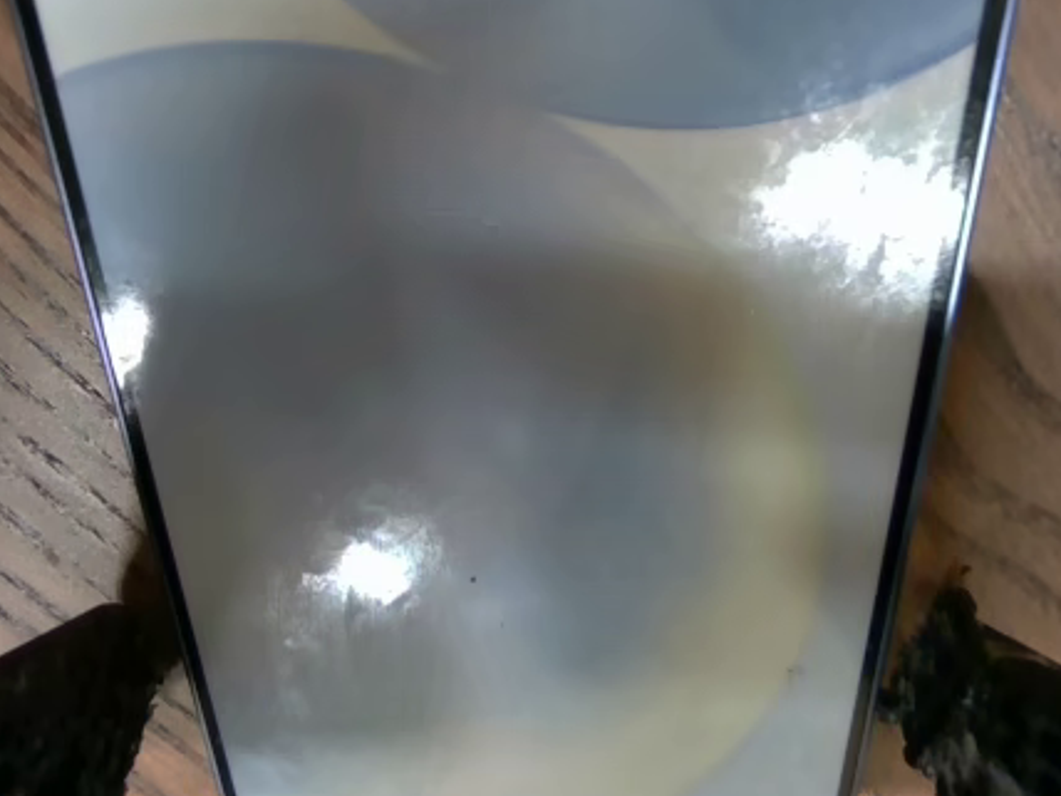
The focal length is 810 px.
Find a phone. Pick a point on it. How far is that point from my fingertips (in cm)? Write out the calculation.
Where the fingertips would meet: at (534, 653), depth: about 9.5 cm
Phone: at (541, 293), depth: about 7.0 cm
Ahead = object depth - fingertip depth = 7.0 - 9.5 = -2.5 cm
Right of the fingertips: about 0.1 cm
Down from the fingertips: about -4.0 cm
Total distance = sqrt(ahead^2 + right^2 + down^2) = sqrt((-2.5)^2 + 0.1^2 + (-4.0)^2) = 4.7 cm
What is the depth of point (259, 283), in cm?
7.0
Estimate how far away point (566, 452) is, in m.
0.075
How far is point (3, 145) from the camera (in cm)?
7.3
